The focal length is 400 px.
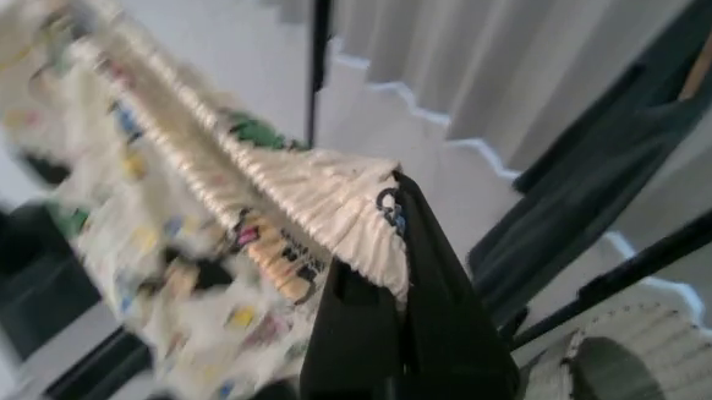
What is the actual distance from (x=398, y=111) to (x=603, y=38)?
754 millimetres

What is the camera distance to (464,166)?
147.7 cm

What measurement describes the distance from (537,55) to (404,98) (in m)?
0.572

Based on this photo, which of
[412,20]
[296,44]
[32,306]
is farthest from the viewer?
[296,44]

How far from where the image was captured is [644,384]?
2.730 ft

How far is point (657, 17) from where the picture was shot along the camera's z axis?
925 mm

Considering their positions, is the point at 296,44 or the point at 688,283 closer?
the point at 688,283

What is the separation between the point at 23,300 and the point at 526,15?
131.3cm

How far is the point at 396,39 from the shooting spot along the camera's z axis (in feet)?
4.949

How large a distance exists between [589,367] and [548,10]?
93.7 centimetres

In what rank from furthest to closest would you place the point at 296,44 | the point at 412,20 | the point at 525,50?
the point at 296,44
the point at 412,20
the point at 525,50

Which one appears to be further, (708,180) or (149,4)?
(149,4)

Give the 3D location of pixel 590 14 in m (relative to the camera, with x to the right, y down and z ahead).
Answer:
(0.609, -0.484, 1.015)

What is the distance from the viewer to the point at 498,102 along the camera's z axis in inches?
53.85

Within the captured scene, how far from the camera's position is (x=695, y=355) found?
73.3 cm

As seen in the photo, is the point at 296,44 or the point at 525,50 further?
the point at 296,44

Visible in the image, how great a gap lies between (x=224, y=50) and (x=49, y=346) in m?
1.419

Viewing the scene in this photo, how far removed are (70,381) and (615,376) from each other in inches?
40.99

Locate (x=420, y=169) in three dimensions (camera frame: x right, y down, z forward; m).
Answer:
(0.233, -0.112, 1.441)

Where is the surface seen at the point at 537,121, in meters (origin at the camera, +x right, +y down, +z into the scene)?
(0.589, -0.254, 1.279)

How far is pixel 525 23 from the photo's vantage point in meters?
1.149

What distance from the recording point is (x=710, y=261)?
3.784 ft

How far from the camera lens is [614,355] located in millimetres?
870
